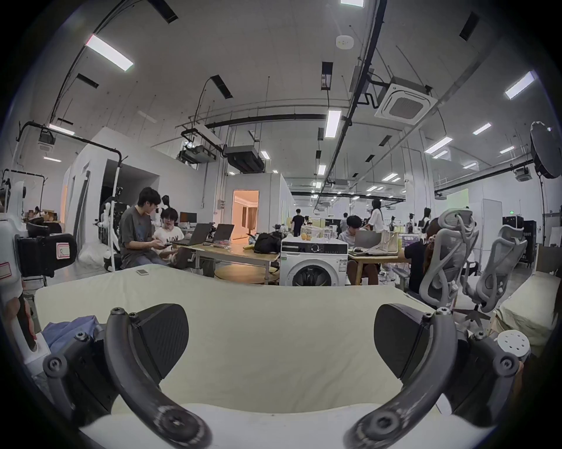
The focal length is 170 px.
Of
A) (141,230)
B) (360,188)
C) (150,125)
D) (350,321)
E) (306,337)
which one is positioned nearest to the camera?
(306,337)

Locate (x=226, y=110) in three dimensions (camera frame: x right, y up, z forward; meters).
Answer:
(-1.998, 4.232, 5.019)

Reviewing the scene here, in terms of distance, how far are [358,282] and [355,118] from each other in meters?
6.308

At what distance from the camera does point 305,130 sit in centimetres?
633.5

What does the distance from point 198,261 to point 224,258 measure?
506mm

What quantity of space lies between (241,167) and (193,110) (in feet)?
10.223

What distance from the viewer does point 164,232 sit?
5.822 feet

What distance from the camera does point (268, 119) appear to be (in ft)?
12.360

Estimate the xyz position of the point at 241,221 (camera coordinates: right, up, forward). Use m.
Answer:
(-1.651, 0.139, 6.907)

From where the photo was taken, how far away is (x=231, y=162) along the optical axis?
219.94 inches

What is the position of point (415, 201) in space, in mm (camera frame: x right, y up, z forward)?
(4950, 845, 4798)

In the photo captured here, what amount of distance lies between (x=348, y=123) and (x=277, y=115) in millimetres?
1834

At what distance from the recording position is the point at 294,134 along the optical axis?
6.739 meters

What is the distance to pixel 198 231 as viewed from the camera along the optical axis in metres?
1.378

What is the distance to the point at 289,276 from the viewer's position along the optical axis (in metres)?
1.415

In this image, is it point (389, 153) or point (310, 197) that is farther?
point (310, 197)

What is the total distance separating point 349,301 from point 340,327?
0.295 metres

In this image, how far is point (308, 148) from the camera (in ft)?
24.568

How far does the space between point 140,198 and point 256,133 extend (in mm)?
6552

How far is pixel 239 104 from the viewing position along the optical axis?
4.819 meters

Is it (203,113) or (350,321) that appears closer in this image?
(350,321)

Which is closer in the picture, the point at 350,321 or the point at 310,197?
the point at 350,321

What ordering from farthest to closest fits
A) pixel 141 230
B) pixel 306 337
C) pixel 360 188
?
pixel 360 188 → pixel 141 230 → pixel 306 337
